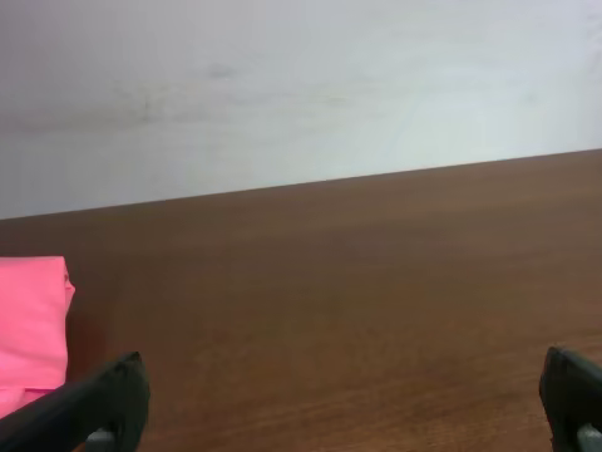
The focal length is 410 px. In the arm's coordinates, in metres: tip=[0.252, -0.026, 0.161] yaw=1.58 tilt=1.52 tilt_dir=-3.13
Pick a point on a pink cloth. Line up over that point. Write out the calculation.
Pink cloth: pixel (8, 293)
Spot straight below the gripper: below the image
Offset right in the image ≈ -0.275 m
Offset up in the image ≈ 0.189 m
Image right, in the arm's axes = (cos(yaw), sin(yaw)) = (cos(1.58), sin(1.58)) = (-0.009, 1.000)
Image up, in the arm's axes = (-sin(yaw), cos(yaw)) = (-1.000, -0.009)
Move = offset right · image right + offset up · image up = -0.275 · (-0.009, 1.000) + 0.189 · (-1.000, -0.009) = (-0.187, -0.277) m
Target = tip + move = (0.252, -0.026) + (-0.187, -0.277) = (0.065, -0.303) m
Distance to move = √((-0.187)² + (-0.277)²) = 0.334 m
Lined up already (within 0.02 m)? 0.334 ≥ 0.02, so no
